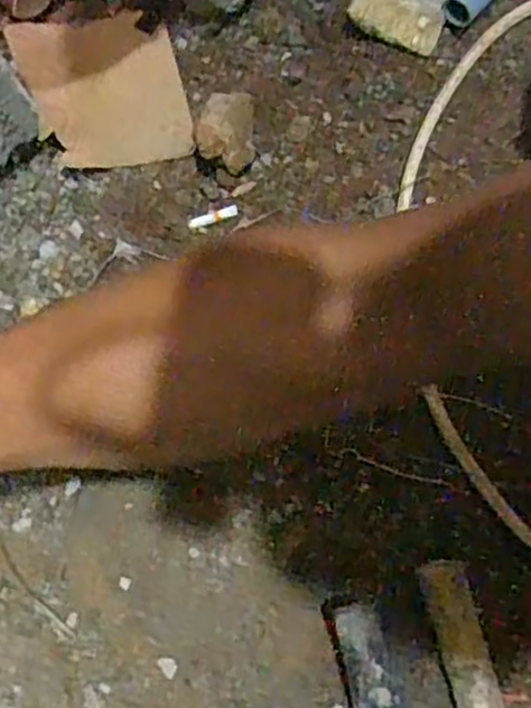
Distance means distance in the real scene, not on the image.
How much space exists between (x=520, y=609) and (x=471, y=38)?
45.2cm

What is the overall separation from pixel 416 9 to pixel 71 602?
1.761 ft

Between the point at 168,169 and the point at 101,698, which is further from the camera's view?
the point at 168,169

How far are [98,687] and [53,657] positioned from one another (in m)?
0.038

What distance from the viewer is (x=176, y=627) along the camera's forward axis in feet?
1.794

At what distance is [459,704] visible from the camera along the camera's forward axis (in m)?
0.515

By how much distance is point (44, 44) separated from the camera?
574 mm

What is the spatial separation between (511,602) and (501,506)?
67mm

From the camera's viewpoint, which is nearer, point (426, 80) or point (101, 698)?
point (101, 698)

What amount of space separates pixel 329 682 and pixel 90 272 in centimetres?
35.8

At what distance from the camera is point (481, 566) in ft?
1.822

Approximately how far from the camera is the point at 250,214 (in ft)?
1.962

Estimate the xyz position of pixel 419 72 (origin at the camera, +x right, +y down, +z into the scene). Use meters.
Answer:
(0.132, -0.241, 0.617)

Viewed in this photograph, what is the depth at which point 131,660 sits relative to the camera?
0.546 m

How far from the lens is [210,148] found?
0.570 meters

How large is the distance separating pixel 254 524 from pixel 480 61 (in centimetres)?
41.7

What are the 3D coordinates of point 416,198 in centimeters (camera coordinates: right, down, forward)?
(12.4, -12.8, 60.2)

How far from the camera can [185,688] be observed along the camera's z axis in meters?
0.540

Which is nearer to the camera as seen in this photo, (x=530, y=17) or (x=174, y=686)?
(x=174, y=686)

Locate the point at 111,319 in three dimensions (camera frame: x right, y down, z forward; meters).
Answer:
(-0.059, -0.013, 0.281)

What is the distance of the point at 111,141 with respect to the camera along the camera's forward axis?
59.7 centimetres
